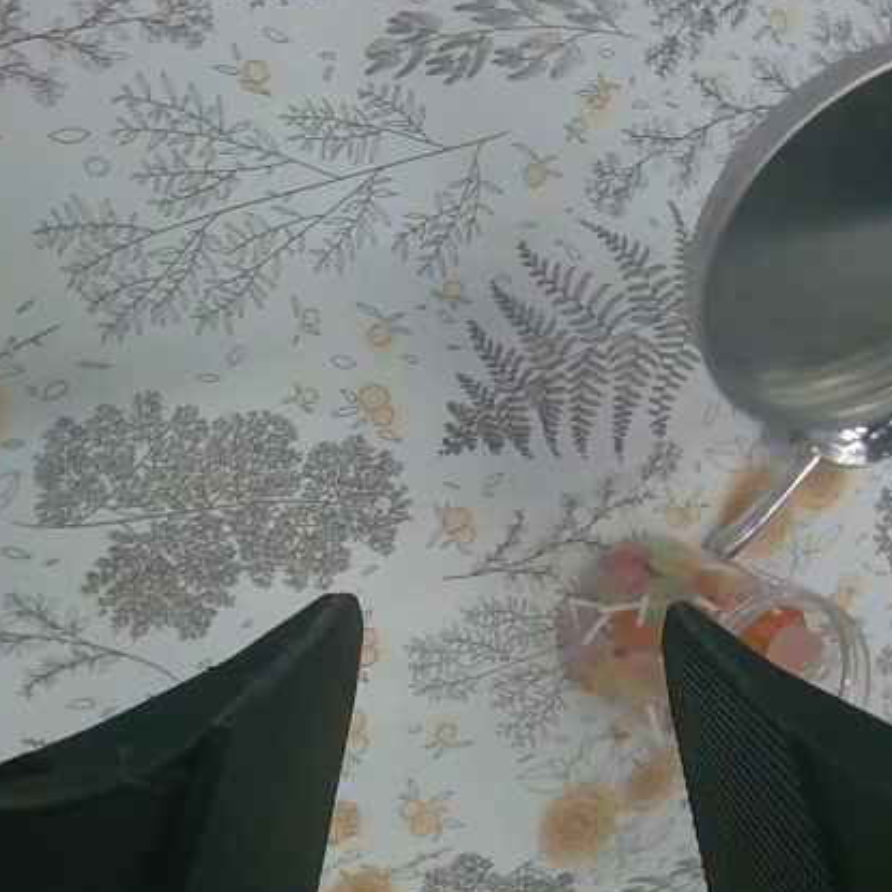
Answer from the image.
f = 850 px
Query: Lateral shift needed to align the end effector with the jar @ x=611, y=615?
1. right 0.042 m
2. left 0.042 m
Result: 1
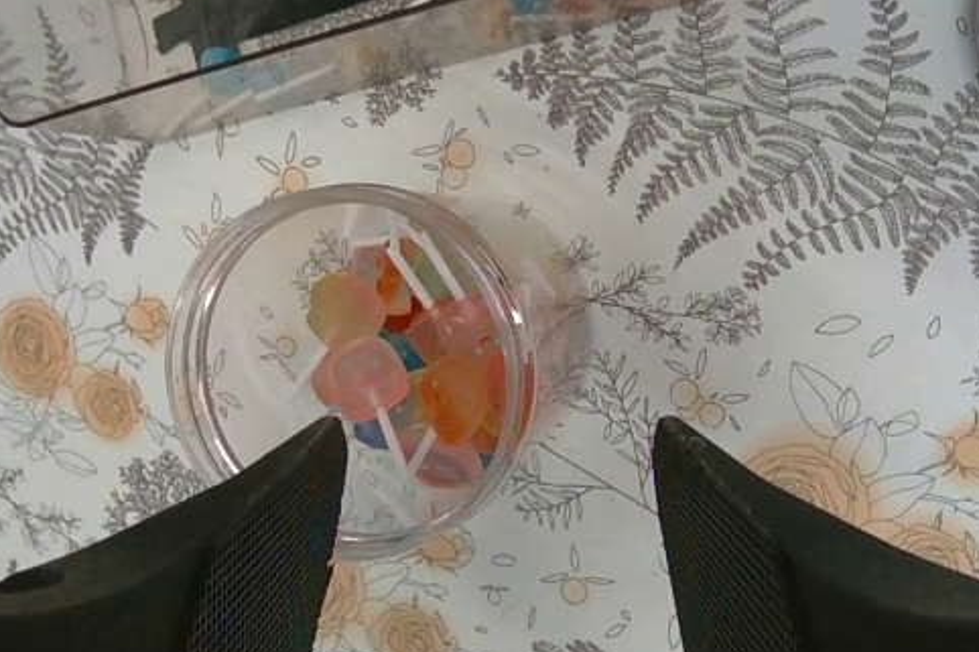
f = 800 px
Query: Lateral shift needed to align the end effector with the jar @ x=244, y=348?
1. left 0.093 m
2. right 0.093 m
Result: 1
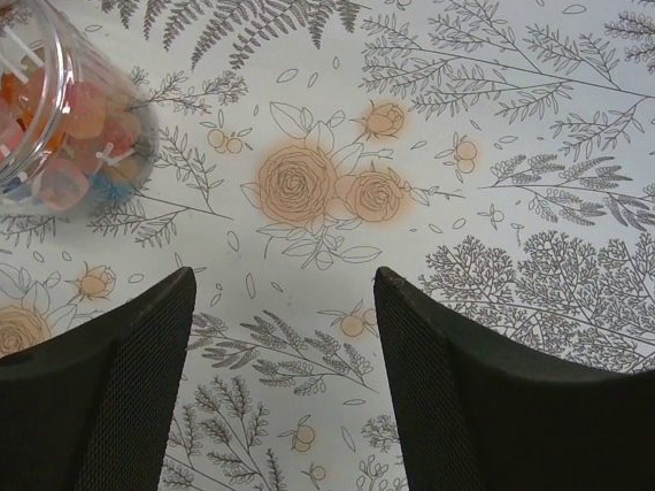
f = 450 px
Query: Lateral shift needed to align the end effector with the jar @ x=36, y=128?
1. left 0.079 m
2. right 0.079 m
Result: 1
